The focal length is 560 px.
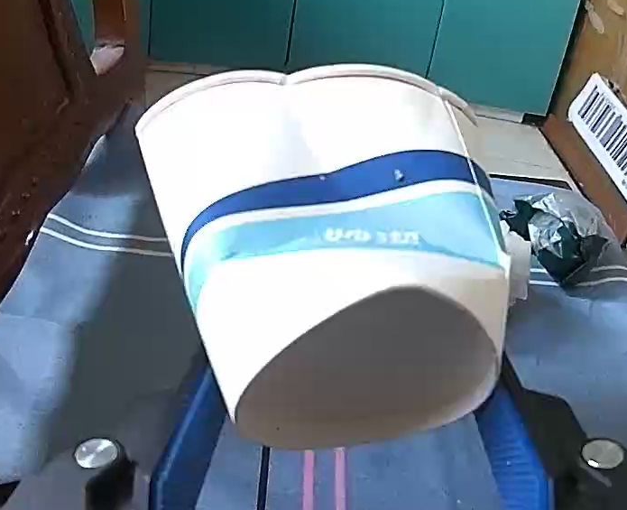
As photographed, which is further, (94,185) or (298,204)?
(94,185)

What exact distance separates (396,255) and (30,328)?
263 millimetres

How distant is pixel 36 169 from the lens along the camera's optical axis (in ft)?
0.842

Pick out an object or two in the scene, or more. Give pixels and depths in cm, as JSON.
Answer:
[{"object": "squashed white paper cup", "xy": [335, 244], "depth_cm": 8.8}]

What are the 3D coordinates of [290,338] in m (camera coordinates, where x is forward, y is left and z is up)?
(0.085, 0.004, -0.013)

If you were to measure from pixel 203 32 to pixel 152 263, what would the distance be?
1.333 meters

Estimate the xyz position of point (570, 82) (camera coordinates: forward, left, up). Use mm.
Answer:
(1494, -778, 515)

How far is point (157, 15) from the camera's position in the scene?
1.448m

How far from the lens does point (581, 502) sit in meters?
0.070

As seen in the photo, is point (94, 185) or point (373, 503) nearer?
point (373, 503)

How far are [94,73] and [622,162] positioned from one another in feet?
0.973

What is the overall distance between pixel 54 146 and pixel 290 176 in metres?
0.228

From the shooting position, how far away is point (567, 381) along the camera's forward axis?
291 mm

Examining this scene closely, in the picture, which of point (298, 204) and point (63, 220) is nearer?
point (298, 204)

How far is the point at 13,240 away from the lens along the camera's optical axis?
234mm

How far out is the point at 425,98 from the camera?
0.346 ft

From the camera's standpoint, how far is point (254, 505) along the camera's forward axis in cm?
22.4

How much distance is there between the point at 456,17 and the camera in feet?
4.735
